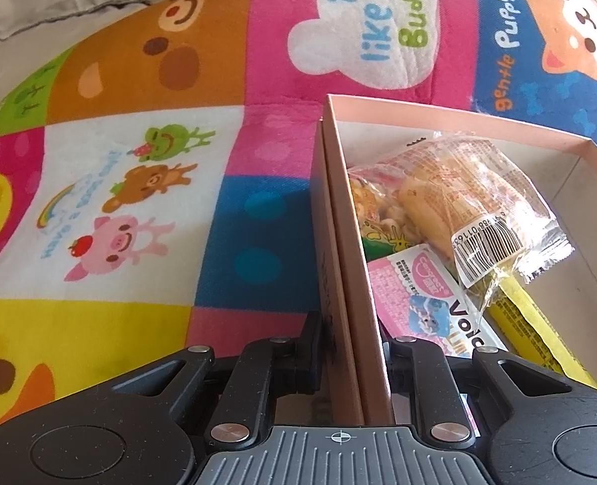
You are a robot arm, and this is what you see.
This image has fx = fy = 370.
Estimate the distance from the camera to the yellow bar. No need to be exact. 0.15 m
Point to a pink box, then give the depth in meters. (346, 248), 0.12 m
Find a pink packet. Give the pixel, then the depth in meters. (417, 298), 0.15 m
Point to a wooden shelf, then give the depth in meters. No wooden shelf in view, so I can't say.
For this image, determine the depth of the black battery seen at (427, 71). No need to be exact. I can't spot any black battery.
